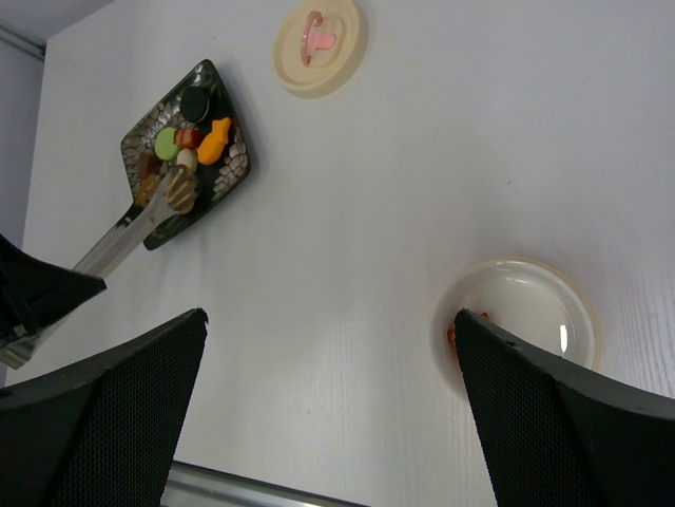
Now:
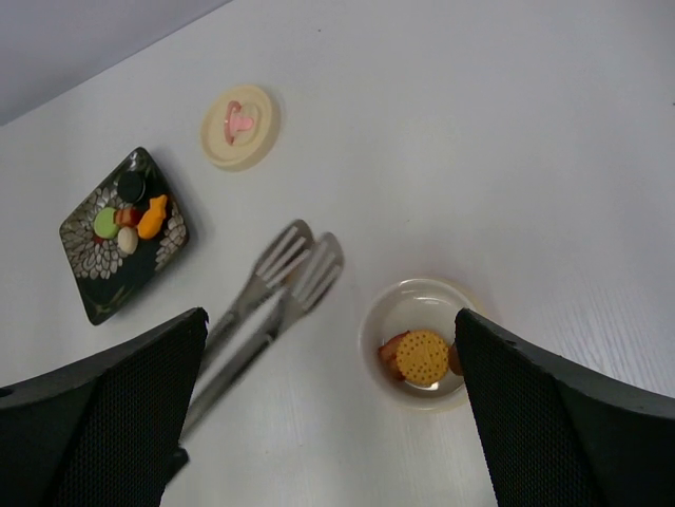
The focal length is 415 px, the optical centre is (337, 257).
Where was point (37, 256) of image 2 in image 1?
[100, 168]
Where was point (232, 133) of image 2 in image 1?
[309, 52]
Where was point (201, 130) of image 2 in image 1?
[275, 44]
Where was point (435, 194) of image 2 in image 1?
[550, 154]
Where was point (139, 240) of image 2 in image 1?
[198, 165]
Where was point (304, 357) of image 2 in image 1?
[361, 322]
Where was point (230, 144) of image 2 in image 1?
[305, 64]
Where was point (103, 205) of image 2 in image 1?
[165, 122]
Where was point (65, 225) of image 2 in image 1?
[127, 140]
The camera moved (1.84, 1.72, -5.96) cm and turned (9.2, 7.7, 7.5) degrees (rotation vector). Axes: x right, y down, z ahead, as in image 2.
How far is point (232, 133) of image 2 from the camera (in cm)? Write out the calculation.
Match in image 1: (309, 52)
Lens distortion: small
Corrected for the turn = (309, 52) rotated by (-9.2, -7.7, -7.5) degrees = (234, 135)
Disparity in x = 234 - 232 = 2 px, too small to triangulate
Depth by eye ~ 53.1 cm
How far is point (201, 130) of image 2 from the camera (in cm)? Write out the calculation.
Match in image 1: (275, 44)
Lens distortion: small
Corrected for the turn = (275, 44) rotated by (-9.2, -7.7, -7.5) degrees = (200, 130)
Disparity in x = 200 - 201 = -1 px, too small to triangulate
Depth by eye ~ 55.5 cm
